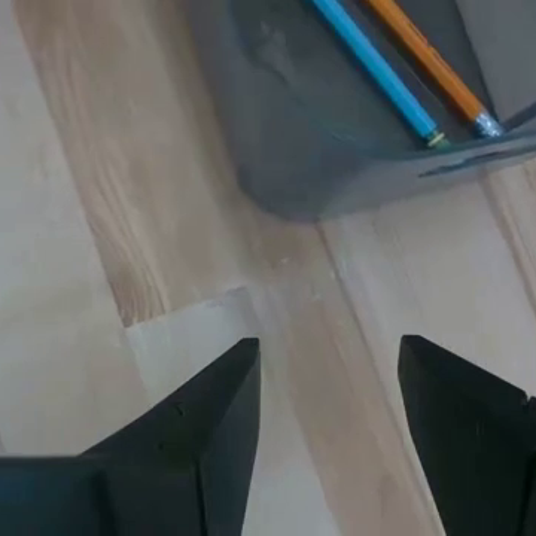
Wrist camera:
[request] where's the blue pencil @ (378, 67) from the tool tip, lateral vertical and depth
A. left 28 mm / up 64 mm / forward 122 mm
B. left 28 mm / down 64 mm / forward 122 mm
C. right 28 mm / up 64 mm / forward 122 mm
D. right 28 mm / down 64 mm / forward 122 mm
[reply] C. right 28 mm / up 64 mm / forward 122 mm
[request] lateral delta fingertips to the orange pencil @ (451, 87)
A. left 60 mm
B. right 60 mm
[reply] B. right 60 mm
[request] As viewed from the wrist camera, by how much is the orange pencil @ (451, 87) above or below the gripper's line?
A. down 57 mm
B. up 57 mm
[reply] B. up 57 mm
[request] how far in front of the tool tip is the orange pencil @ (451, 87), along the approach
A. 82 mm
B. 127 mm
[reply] B. 127 mm
